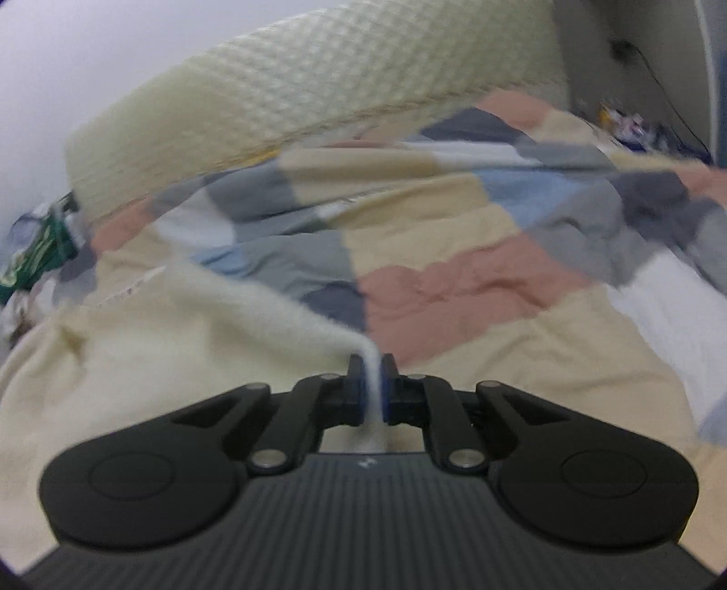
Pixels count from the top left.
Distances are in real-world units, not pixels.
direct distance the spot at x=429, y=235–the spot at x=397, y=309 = 6.4 inches.
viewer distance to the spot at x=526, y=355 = 10.1 inches.
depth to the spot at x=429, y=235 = 18.6 inches.
